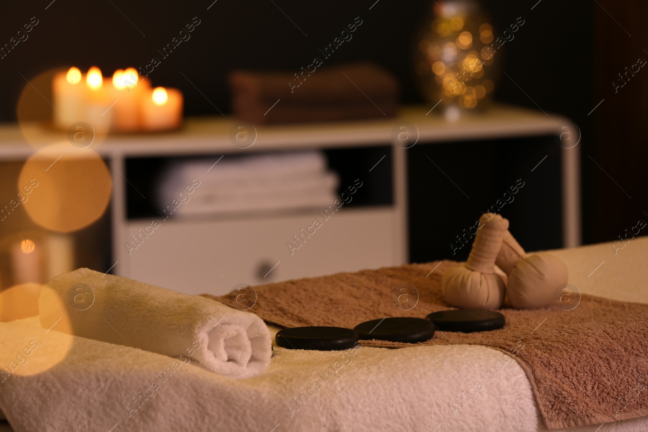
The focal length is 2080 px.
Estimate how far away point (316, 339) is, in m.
2.196
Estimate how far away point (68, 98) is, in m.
3.428
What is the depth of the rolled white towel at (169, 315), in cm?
211.5
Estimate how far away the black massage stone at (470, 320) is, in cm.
224.7
